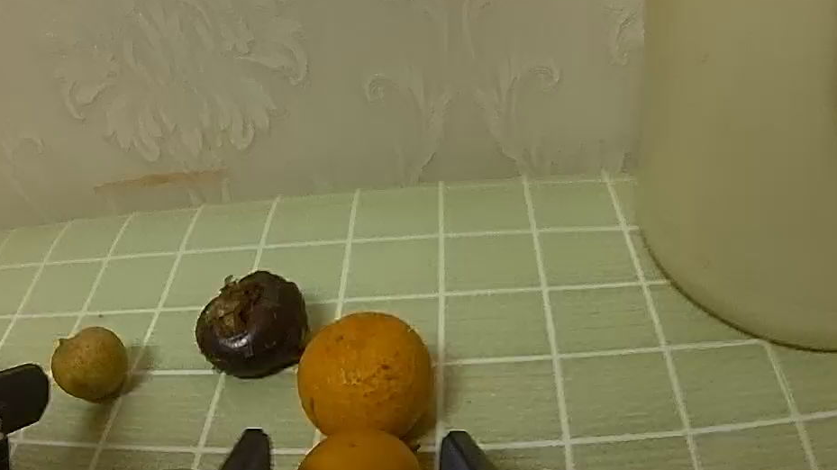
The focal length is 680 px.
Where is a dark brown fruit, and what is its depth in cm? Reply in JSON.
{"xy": [252, 324], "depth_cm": 21.9}
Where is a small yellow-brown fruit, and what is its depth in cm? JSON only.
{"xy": [89, 364], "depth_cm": 21.7}
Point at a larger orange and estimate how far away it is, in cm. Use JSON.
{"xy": [366, 374], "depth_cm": 17.8}
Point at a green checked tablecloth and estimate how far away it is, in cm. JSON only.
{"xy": [625, 428], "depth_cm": 18.4}
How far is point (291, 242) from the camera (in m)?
0.282
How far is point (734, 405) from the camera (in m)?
0.181
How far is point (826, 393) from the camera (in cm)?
17.4
